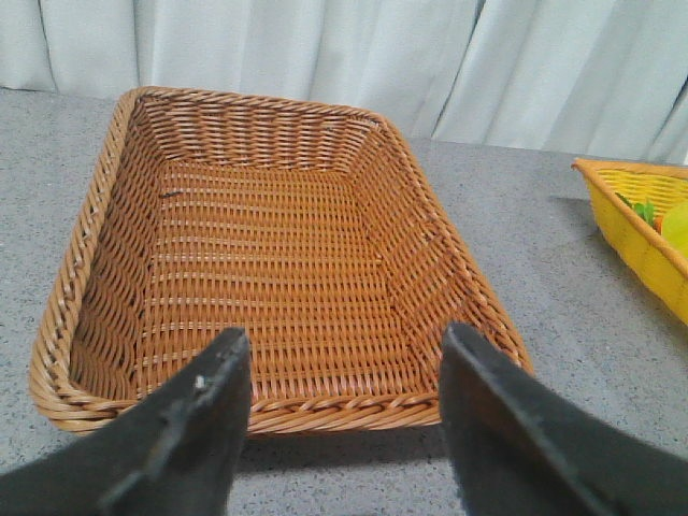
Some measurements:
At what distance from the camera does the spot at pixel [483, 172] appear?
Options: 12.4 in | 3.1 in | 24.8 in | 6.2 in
24.8 in
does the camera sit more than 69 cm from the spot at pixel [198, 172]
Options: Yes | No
No
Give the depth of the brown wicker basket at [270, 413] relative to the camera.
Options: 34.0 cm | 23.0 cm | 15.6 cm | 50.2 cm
23.0 cm
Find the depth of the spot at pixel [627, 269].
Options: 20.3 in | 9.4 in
20.3 in
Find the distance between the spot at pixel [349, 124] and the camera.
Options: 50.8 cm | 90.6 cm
50.8 cm
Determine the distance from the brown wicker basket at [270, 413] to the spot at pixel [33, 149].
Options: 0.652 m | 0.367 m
0.367 m
